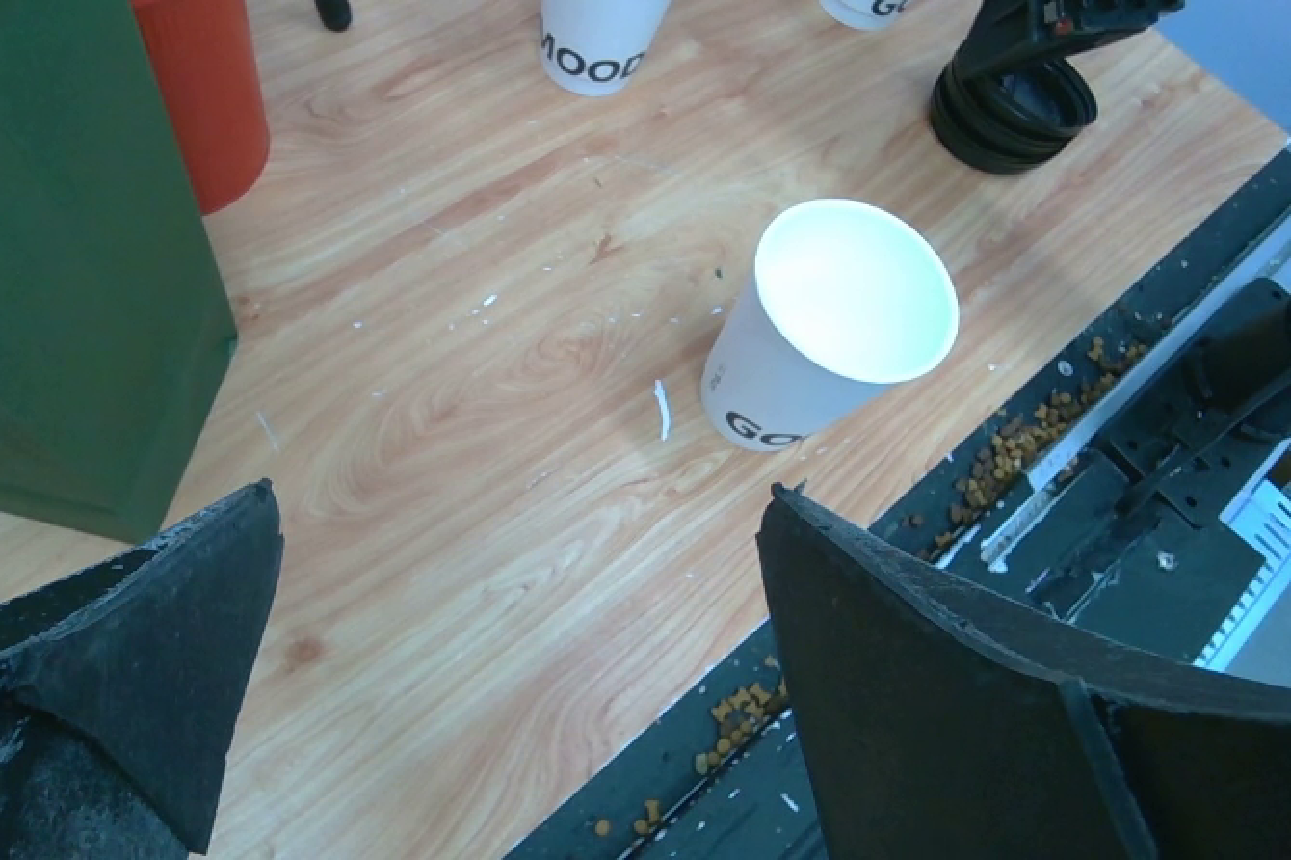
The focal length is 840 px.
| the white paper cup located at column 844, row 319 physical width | 112 mm |
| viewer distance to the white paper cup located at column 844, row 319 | 346 mm |
